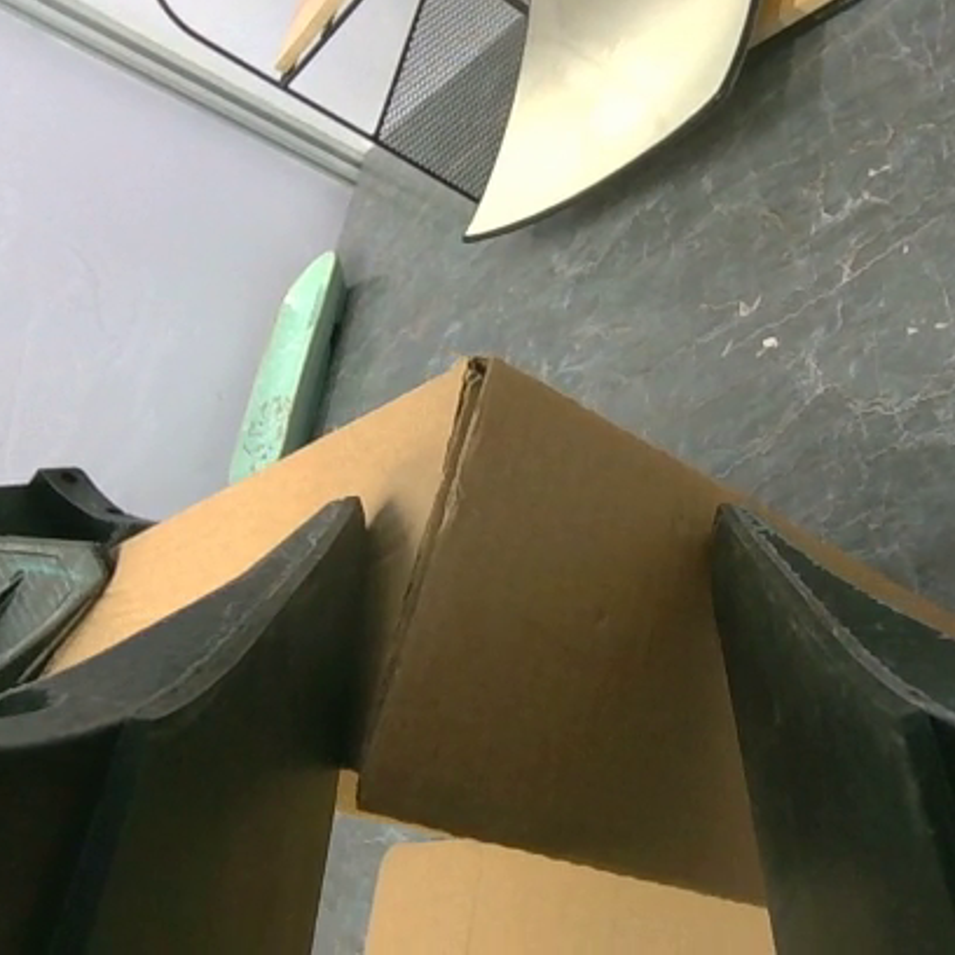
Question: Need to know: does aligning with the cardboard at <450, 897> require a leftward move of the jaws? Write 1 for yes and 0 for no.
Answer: 1

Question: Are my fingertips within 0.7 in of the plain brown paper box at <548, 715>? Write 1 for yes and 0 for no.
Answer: 0

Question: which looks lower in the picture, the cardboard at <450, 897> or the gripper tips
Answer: the cardboard at <450, 897>

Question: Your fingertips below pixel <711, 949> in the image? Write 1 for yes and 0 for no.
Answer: 0

